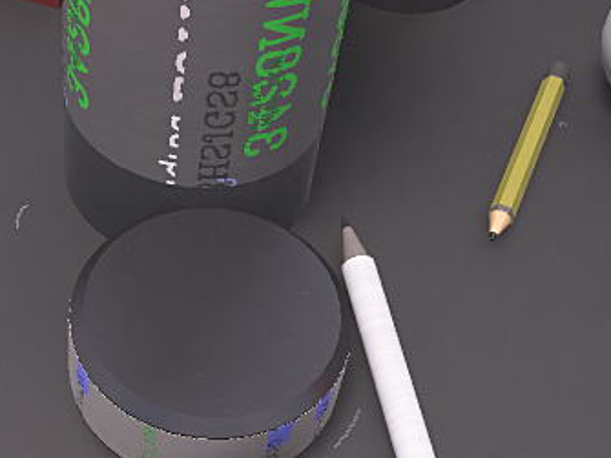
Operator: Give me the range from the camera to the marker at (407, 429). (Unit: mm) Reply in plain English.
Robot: The camera sees the marker at (407, 429) at a depth of 423 millimeters.
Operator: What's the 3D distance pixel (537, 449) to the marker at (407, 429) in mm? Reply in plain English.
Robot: Going straight from pixel (537, 449) to the marker at (407, 429) covers 46 millimeters.
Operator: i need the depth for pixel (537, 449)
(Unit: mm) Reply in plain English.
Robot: In camera coordinates, pixel (537, 449) has a depth of 438 millimeters.
